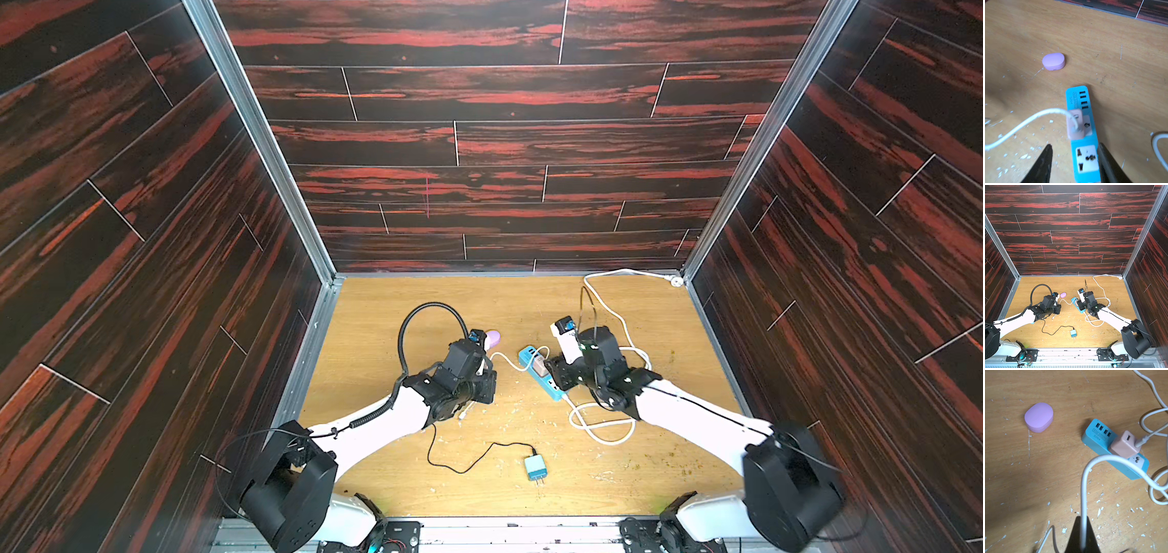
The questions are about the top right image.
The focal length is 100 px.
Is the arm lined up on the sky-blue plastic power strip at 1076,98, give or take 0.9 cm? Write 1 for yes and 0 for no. 0
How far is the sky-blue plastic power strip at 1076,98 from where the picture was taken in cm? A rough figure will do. 21
